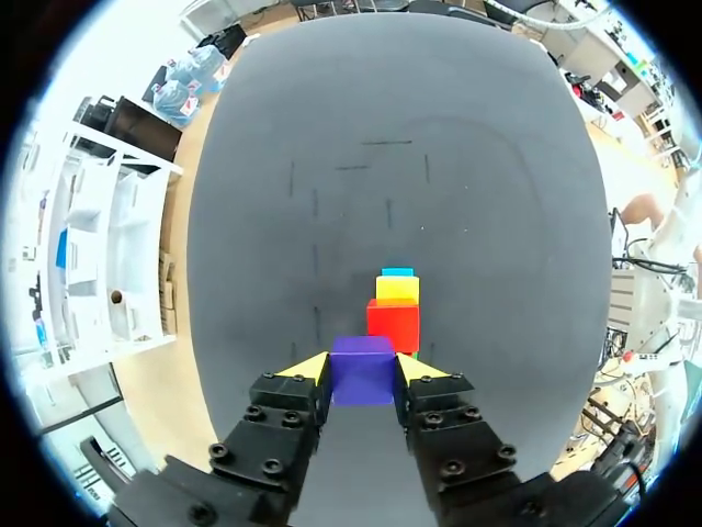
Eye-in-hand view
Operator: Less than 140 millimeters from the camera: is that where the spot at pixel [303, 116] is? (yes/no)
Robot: no
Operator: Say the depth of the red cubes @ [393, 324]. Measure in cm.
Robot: about 13.1 centimeters
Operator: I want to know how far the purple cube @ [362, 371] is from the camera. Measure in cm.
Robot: about 10.3 centimeters
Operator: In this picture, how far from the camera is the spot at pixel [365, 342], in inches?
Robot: about 4.7 inches
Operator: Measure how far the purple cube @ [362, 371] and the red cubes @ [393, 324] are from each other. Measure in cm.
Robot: about 3.7 centimeters
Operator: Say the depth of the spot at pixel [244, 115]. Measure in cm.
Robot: about 27.0 centimeters
